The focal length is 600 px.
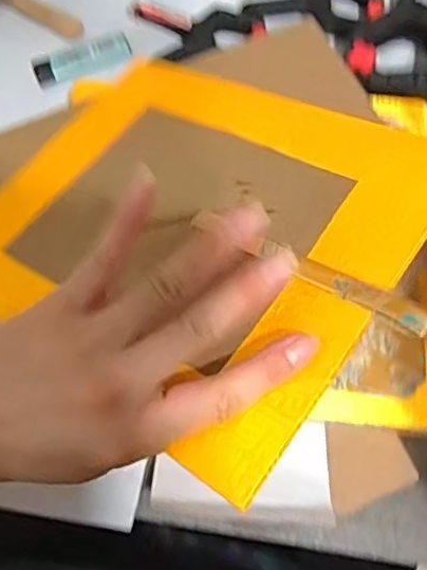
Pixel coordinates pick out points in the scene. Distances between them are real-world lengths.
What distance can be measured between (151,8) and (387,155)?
0.254m

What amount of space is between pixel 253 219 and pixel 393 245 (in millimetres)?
80

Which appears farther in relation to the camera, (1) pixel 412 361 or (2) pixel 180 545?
(2) pixel 180 545

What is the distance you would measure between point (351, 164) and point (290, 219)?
4.7 centimetres

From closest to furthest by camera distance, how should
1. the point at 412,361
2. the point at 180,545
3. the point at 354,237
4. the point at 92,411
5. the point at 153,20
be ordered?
the point at 92,411 → the point at 354,237 → the point at 412,361 → the point at 180,545 → the point at 153,20

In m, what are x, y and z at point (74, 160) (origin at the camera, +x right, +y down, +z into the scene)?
(-0.088, -0.079, 0.366)

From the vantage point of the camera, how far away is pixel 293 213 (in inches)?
12.02

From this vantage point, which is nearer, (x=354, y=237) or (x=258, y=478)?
(x=258, y=478)

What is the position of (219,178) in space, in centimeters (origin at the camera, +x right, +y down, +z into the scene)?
(0.3, -5.9, 32.8)

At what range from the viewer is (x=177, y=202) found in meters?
0.320

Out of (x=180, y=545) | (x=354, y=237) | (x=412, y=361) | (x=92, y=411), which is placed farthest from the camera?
(x=180, y=545)

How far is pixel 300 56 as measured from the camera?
0.431 meters

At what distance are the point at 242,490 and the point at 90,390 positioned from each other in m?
0.070

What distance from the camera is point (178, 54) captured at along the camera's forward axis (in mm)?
454

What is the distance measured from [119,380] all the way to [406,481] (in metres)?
0.225

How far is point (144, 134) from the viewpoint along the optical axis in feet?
1.198

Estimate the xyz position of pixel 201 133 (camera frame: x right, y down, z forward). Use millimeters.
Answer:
(-7, -91, 354)

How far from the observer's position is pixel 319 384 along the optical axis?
0.252m

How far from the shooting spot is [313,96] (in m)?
0.423

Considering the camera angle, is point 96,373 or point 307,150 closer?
point 96,373

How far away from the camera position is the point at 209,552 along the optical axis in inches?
15.81

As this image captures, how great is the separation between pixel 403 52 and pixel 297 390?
0.350 m

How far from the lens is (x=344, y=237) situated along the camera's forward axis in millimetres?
292
